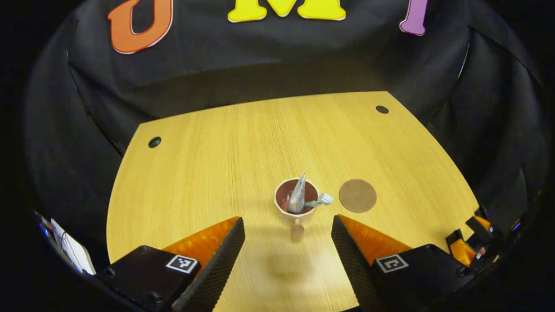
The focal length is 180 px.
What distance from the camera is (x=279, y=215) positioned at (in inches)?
13.34

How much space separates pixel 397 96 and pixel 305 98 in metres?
0.414

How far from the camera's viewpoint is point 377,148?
0.437m

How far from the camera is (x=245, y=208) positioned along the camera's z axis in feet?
1.149

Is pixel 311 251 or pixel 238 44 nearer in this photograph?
pixel 311 251

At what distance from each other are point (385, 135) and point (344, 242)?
0.479m

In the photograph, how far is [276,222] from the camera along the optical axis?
32.7cm

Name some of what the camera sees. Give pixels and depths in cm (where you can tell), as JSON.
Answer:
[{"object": "table", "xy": [225, 166], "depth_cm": 42.3}, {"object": "toothpaste", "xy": [298, 194]}, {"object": "coaster", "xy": [357, 195], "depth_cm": 35.3}, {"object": "toothbrush", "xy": [321, 200]}]

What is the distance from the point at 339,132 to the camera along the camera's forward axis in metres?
0.485

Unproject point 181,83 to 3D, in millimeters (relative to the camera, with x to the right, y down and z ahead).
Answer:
(-317, -261, 481)

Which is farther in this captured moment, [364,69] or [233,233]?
[364,69]

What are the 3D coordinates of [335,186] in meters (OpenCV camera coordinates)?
(0.127, 0.076, 0.373)

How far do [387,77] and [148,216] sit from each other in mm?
915

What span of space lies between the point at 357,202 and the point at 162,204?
0.441m

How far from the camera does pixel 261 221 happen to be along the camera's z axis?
1.083 feet

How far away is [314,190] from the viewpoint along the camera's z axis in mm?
276

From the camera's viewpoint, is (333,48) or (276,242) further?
(333,48)

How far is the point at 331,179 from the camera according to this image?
38.6 cm
